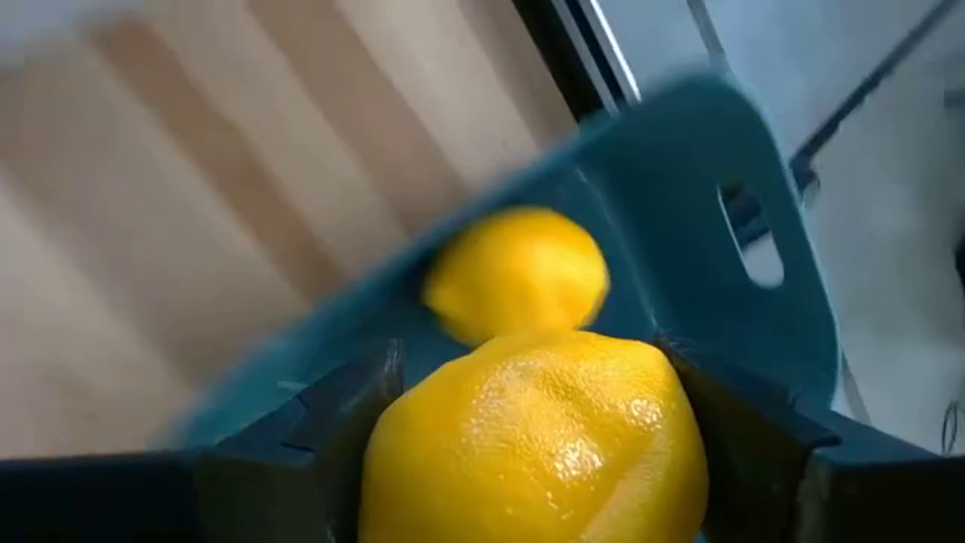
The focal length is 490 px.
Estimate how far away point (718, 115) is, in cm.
16.3
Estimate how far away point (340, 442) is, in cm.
6.7
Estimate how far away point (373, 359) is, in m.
0.09
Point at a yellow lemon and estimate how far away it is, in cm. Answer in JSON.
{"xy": [537, 447], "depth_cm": 6.7}
